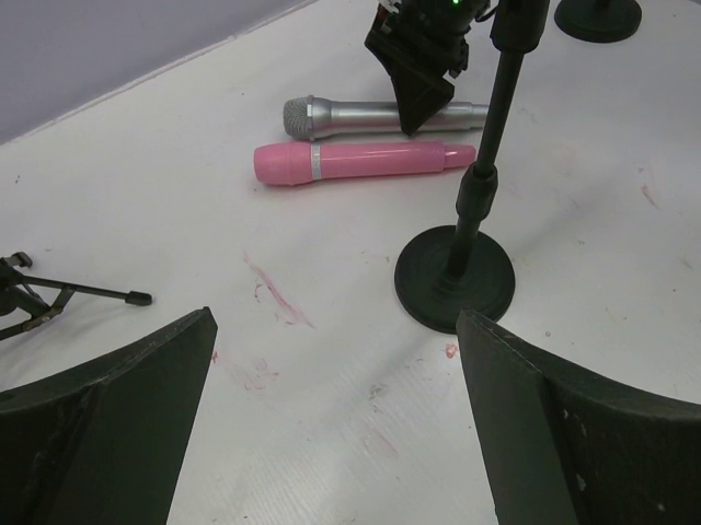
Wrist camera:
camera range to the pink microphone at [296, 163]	45.8 cm
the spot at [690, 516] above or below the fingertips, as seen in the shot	Below
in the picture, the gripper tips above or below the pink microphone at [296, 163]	Below
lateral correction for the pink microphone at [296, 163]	Left
